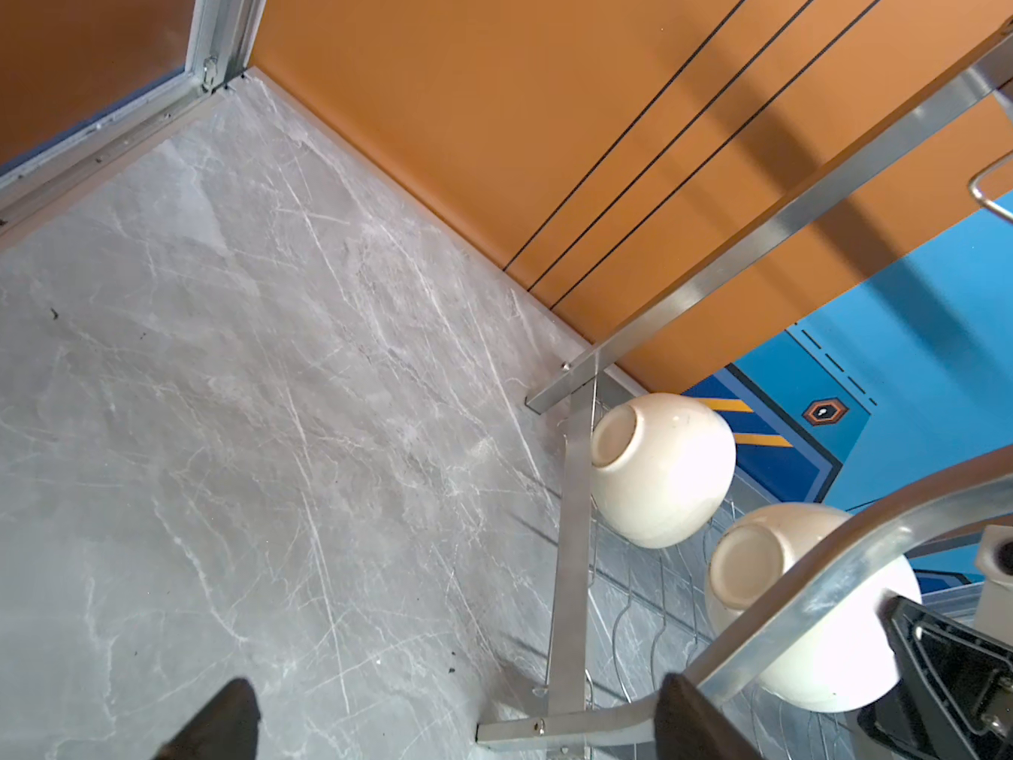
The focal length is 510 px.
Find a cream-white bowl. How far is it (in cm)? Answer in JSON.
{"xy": [664, 449], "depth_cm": 35.0}
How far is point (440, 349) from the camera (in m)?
0.439
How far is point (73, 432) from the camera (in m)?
0.255
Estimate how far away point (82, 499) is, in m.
0.245
